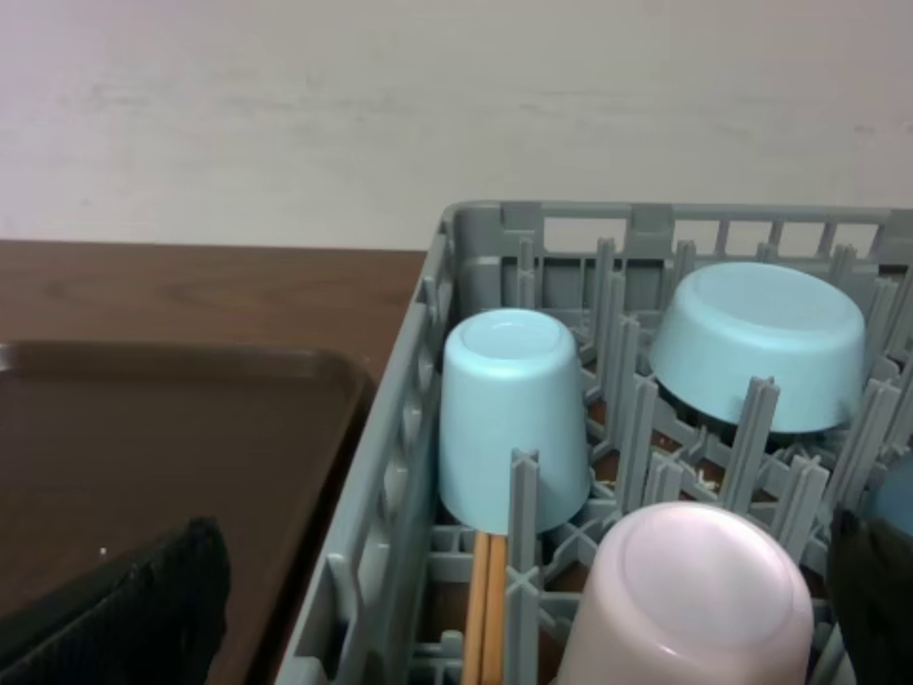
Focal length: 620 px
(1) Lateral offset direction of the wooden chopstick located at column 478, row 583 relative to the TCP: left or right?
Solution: left
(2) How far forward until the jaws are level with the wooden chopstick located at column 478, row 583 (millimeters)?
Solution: approximately 123 mm
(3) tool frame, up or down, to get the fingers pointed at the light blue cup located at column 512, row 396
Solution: down
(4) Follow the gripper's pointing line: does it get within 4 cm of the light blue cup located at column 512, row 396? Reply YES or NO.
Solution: NO
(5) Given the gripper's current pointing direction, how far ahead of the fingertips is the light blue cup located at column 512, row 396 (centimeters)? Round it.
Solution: approximately 15 cm
